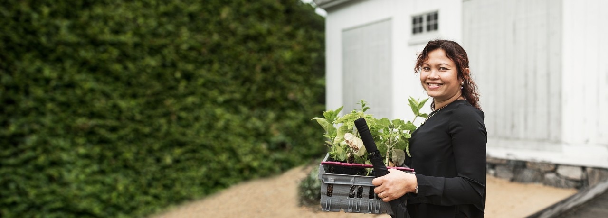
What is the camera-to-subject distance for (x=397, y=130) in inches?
67.4

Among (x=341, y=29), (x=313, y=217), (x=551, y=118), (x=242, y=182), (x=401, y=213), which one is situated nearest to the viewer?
(x=401, y=213)

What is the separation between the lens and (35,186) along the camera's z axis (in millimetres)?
4559

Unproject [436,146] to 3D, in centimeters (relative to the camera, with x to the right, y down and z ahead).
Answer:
(56, 16, 156)

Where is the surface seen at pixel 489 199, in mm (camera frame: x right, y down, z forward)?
(2467, 1207, 4855)

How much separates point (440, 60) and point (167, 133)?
475cm

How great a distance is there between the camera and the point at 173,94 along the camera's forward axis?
5.51 m

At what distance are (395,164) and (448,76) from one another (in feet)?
1.57

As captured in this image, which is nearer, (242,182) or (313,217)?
(313,217)

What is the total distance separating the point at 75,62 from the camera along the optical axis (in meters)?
4.77

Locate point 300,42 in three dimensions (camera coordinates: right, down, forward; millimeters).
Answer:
(-67, -1263, 6926)

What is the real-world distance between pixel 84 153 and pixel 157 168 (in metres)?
0.97

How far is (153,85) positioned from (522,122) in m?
5.47

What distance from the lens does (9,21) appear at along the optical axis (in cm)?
434

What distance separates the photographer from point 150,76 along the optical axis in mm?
5305

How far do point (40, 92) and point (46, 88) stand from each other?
9 cm

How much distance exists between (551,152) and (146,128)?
18.9 ft

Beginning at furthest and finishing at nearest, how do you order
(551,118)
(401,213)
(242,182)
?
(242,182)
(551,118)
(401,213)

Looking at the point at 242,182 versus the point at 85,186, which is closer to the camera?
the point at 85,186

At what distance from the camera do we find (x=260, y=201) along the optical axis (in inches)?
212

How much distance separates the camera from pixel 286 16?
683 centimetres

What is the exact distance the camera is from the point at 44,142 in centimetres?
460

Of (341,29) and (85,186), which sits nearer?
(85,186)
